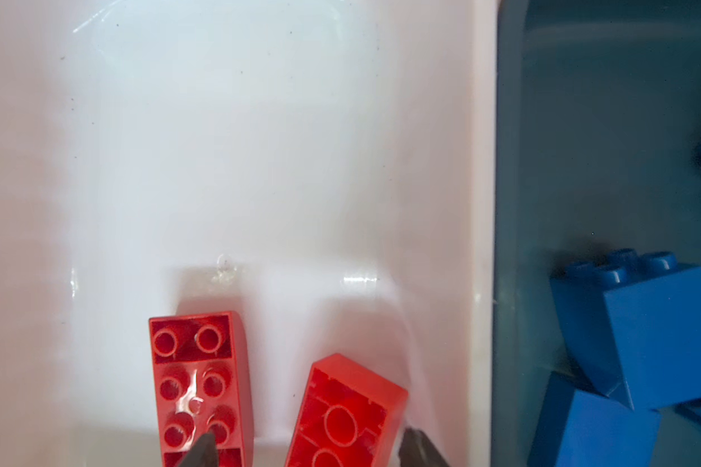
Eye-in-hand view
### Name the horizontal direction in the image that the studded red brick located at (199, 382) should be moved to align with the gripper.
Right.

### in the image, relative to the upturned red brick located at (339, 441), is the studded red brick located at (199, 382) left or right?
Left.

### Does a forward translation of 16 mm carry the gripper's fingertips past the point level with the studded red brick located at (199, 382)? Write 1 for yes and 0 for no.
0

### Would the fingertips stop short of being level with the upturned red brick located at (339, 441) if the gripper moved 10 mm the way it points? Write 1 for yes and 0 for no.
1

